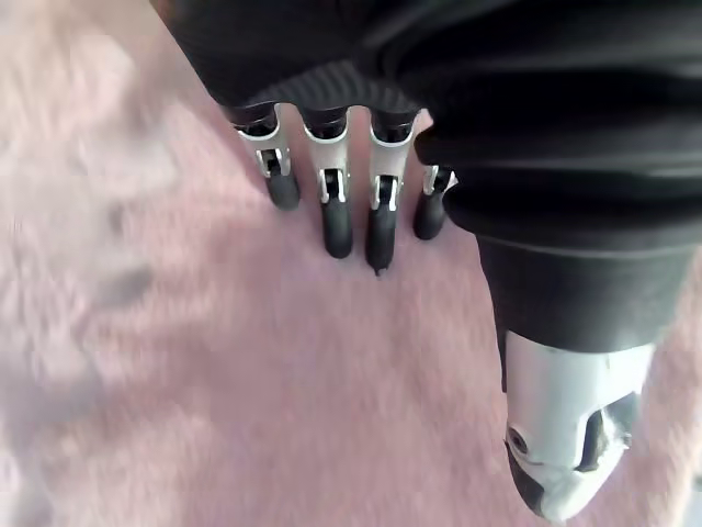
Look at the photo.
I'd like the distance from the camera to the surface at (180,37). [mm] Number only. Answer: 79
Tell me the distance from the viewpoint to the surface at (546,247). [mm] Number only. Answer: 58
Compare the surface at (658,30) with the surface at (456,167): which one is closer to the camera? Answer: surface at (658,30)
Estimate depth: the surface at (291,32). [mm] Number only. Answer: 69
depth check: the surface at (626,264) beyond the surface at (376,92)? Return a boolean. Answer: false
